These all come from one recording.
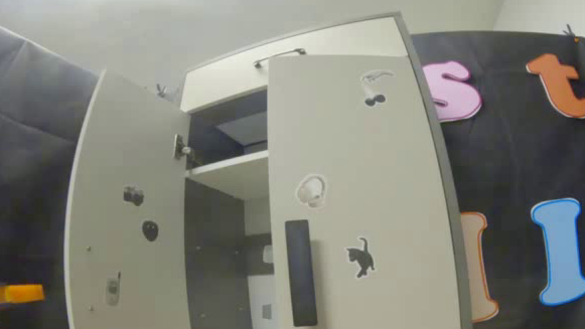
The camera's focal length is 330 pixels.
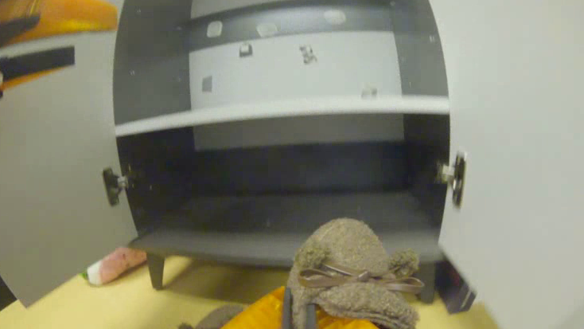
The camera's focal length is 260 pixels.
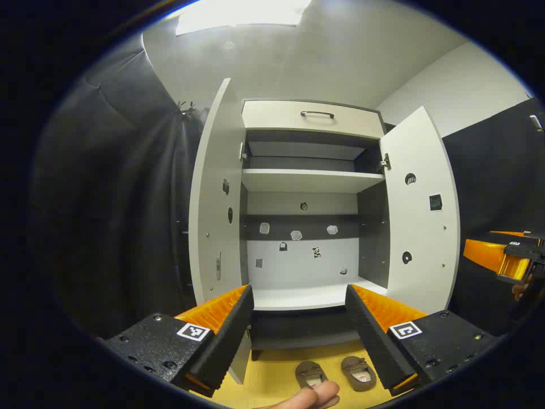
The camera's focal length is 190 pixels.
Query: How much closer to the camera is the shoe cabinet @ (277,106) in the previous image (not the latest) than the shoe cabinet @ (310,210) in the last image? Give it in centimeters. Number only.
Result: 43.1
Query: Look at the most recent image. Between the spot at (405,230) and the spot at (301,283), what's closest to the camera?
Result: spot at (405,230)
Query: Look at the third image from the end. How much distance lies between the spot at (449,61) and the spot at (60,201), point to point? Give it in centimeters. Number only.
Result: 128.0
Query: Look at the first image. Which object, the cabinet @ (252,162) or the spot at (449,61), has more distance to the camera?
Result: spot at (449,61)
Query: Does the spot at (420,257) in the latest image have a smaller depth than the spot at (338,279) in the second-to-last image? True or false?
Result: False
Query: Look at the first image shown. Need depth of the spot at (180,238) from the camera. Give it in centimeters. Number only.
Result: 58.8
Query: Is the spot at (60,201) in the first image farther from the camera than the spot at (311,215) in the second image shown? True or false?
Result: True
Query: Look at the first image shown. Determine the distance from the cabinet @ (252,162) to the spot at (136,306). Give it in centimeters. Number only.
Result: 37.5
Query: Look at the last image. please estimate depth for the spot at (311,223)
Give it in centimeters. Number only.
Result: 71.9
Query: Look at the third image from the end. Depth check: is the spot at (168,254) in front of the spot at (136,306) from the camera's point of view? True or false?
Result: False
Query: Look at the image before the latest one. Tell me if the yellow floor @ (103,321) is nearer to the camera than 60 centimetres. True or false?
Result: True
